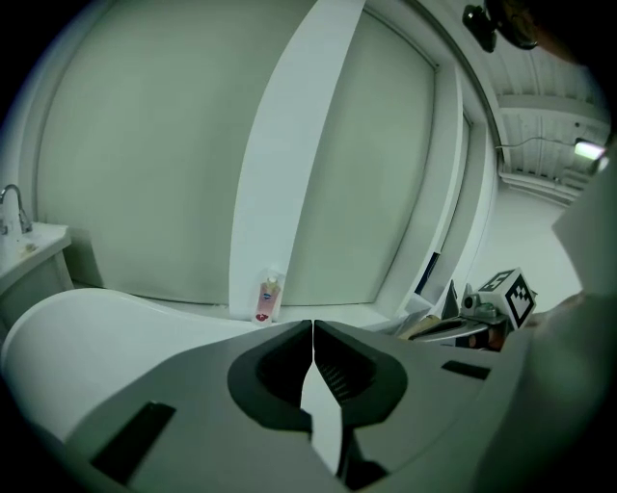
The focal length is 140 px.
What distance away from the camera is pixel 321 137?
19.09 inches

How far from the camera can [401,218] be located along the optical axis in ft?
2.617

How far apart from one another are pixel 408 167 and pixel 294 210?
28.51 inches

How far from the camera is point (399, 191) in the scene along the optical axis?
0.712m

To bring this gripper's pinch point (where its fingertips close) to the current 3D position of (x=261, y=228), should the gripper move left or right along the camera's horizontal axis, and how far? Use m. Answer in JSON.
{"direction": "left", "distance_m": 0.154}

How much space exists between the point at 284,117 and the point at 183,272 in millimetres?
700

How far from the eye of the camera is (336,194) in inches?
23.87

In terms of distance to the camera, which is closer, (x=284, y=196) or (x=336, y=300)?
(x=284, y=196)

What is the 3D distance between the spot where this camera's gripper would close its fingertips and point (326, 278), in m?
0.687

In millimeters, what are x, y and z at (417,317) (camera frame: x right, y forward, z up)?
(1033, 1136, -685)

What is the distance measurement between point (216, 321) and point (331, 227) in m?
0.633

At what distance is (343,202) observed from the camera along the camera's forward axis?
632 millimetres

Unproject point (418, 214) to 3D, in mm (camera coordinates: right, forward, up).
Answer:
(707, 814, 211)

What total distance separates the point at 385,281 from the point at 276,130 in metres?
1.097

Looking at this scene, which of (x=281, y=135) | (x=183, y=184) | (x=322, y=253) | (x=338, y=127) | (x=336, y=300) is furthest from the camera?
(x=336, y=300)

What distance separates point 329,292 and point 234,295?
1.747ft

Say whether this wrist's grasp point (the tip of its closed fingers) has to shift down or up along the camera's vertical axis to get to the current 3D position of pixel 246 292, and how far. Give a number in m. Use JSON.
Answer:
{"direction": "down", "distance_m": 0.112}

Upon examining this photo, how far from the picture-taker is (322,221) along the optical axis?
63.5 cm

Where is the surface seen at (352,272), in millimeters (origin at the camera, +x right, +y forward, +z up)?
(246, 834, -157)

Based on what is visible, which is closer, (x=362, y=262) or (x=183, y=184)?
(x=183, y=184)

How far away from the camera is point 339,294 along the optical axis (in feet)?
2.867

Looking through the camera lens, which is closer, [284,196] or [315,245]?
[284,196]

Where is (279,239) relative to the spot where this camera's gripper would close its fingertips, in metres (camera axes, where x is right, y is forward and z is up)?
(-0.107, 0.342, 0.076)

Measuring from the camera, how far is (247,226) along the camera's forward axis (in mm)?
403

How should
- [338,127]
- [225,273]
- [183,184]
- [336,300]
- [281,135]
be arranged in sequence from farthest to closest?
[336,300]
[225,273]
[338,127]
[183,184]
[281,135]

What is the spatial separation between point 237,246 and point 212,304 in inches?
17.20

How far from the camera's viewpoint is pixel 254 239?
424 mm
